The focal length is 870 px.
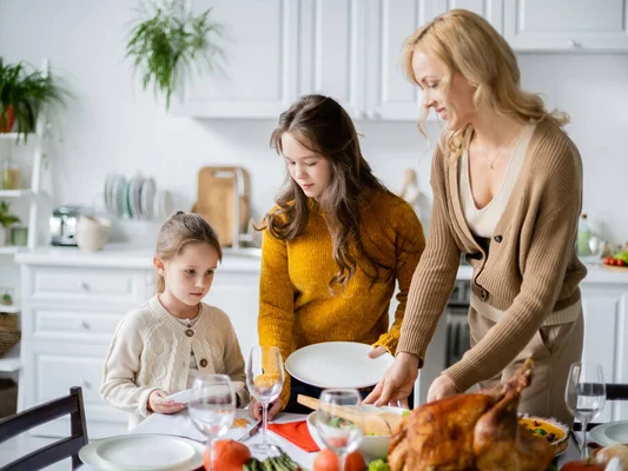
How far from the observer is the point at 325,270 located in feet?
7.42

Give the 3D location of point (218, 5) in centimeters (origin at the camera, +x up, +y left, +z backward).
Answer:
(102, 42, -383)

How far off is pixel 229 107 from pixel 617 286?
1.83 metres

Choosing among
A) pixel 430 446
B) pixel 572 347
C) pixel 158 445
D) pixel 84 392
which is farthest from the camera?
pixel 84 392

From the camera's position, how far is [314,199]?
2.29 meters

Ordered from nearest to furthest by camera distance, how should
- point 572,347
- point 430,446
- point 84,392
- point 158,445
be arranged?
point 430,446 → point 158,445 → point 572,347 → point 84,392

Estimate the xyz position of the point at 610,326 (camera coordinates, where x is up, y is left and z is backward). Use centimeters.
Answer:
(-38, -122, -359)

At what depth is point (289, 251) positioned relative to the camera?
7.53 feet

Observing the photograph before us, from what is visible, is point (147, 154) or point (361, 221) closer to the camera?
point (361, 221)

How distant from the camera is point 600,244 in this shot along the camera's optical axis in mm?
3871

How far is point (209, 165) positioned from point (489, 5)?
4.96ft

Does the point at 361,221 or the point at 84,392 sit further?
the point at 84,392

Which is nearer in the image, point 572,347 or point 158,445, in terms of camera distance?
point 158,445

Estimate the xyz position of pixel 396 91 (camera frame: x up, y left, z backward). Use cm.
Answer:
(63, -36, -379)

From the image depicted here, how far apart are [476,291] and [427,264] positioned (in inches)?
5.4

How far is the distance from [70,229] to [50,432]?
37.0 inches

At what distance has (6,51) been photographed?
171 inches

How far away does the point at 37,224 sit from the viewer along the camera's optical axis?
165 inches

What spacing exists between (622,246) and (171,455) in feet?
9.85

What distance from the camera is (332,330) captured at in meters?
2.28

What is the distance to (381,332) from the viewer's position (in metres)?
2.36

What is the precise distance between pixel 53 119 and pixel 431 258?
9.40ft

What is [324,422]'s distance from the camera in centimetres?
134
